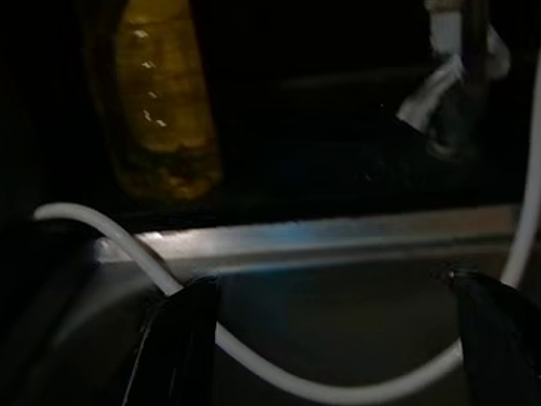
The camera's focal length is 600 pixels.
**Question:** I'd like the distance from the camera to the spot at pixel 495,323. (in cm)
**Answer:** The depth is 8.8 centimetres.

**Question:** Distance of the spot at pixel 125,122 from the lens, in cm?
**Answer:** Approximately 41.9 centimetres.

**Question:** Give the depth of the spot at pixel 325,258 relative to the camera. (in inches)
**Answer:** Depth: 14.9 inches.

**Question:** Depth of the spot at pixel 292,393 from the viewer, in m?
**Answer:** Approximately 0.402 metres.

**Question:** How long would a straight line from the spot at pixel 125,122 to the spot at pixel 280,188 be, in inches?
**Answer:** Just about 4.7 inches.

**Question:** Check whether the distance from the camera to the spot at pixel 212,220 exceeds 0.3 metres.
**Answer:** yep

